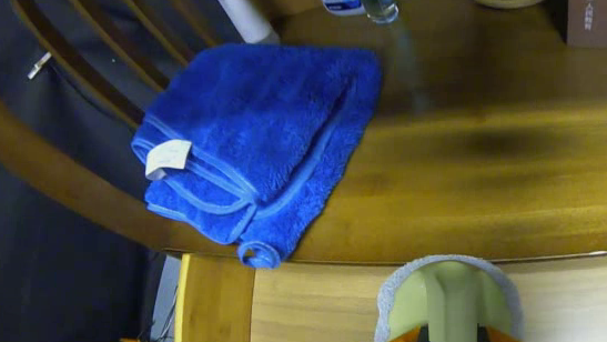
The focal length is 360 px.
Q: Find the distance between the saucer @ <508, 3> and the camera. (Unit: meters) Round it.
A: 0.25 m
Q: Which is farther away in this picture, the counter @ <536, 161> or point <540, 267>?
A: point <540, 267>
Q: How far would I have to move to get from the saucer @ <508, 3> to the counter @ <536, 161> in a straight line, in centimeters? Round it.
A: 18 cm
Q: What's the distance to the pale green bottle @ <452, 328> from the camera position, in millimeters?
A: 114 mm
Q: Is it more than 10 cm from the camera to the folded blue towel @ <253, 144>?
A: yep
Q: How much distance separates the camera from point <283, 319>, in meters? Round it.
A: 0.35 m
